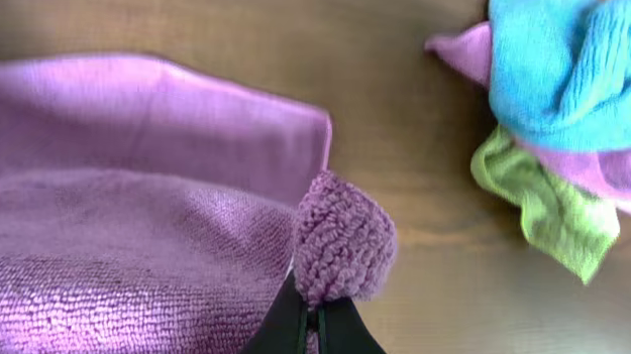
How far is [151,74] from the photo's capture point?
24.8 centimetres

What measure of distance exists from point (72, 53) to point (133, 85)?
50mm

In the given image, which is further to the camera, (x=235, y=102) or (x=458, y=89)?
(x=458, y=89)

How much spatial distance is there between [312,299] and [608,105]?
0.281m

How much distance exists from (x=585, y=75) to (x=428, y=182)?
136 millimetres

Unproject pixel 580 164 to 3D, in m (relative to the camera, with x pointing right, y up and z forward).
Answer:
(0.211, 0.010, 0.262)

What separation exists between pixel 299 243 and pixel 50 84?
25.6 centimetres

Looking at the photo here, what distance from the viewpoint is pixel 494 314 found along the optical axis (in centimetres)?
28.5

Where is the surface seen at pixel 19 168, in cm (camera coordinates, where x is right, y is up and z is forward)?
(-19.8, 0.5, 21.4)

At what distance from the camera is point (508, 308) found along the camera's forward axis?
0.289m

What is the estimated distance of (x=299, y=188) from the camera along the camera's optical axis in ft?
0.841

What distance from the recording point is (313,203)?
0.084m

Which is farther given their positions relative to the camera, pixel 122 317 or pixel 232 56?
pixel 232 56

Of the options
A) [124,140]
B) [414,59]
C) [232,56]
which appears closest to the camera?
[124,140]

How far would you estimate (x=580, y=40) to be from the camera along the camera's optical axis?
0.256m

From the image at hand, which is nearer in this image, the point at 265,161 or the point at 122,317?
the point at 122,317

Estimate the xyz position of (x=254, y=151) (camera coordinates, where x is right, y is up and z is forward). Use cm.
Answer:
(-4.7, 2.0, 25.3)

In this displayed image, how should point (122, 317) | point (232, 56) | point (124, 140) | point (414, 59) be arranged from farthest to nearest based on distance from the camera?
point (414, 59)
point (232, 56)
point (124, 140)
point (122, 317)

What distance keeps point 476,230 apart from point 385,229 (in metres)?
0.242

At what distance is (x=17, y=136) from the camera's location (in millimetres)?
220

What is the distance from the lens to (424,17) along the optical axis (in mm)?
301

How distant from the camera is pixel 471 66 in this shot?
0.289m

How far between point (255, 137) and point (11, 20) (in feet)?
0.642
